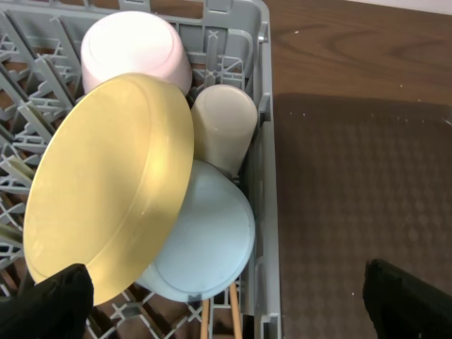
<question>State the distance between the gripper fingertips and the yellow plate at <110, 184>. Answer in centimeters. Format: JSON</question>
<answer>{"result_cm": 12.4}</answer>
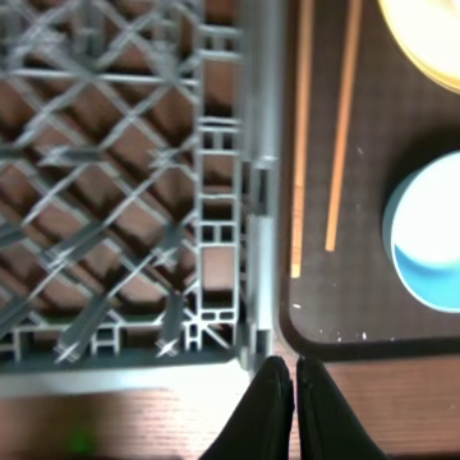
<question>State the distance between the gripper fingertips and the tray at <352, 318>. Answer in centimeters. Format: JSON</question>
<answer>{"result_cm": 26.7}</answer>
